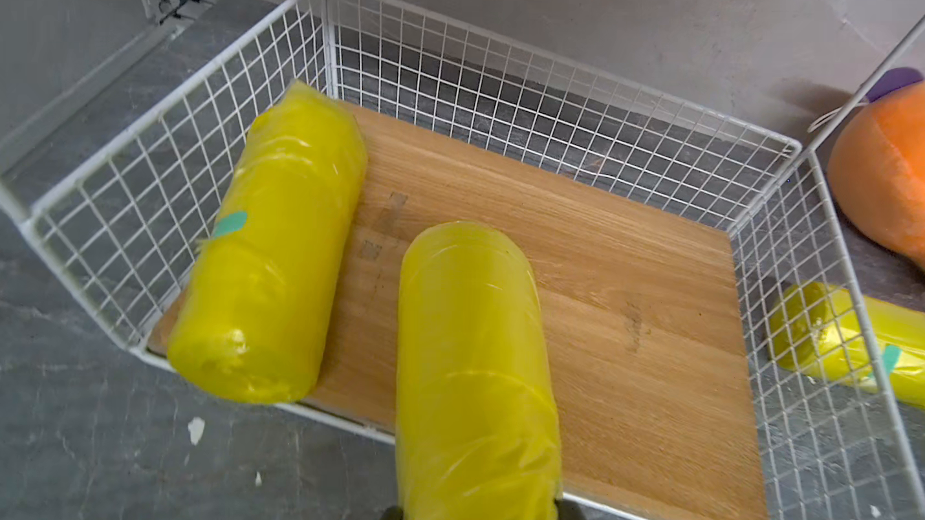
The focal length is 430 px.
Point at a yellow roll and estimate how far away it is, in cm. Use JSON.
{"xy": [247, 336], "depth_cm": 14.8}
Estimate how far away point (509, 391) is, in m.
0.10
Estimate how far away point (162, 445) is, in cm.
17.6
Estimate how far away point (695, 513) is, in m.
0.20
